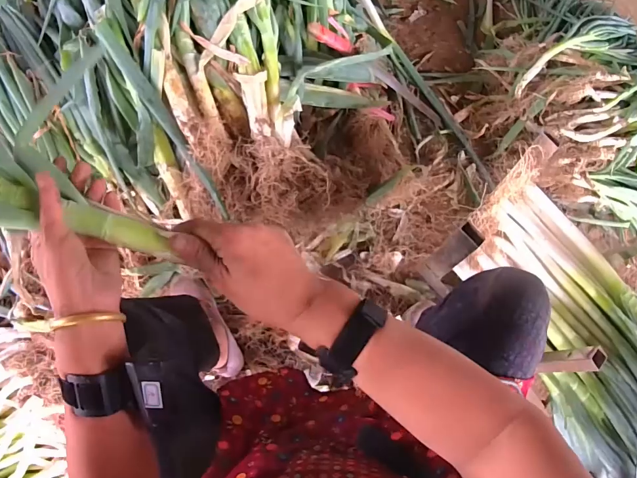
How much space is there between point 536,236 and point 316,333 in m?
0.560

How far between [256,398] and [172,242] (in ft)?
1.002

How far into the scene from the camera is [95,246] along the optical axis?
313 mm

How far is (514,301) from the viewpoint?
0.443 metres

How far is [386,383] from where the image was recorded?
0.292m

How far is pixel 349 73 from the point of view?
0.753 meters

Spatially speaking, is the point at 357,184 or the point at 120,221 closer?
the point at 120,221

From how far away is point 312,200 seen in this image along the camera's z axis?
0.708 metres

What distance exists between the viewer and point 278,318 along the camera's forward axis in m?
0.303

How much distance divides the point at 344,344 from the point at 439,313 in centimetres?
28.6

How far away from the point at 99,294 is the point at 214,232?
0.342 feet

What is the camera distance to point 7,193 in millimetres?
258

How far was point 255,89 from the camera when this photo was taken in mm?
666

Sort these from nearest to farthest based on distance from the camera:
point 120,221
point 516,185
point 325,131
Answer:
point 120,221, point 516,185, point 325,131

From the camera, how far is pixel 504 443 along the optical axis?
252 mm

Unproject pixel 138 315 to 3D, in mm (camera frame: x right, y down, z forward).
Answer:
(-208, 91, 431)

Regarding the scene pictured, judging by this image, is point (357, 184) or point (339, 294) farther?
point (357, 184)

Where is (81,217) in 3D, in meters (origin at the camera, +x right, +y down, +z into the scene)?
(-0.190, -0.017, 0.285)

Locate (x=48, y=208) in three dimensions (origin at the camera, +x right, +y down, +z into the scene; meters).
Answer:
(-0.204, -0.023, 0.257)

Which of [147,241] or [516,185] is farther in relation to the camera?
[516,185]

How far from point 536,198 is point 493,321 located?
1.284 ft

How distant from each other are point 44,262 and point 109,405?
0.123 metres

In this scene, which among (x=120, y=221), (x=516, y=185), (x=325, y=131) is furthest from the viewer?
(x=325, y=131)
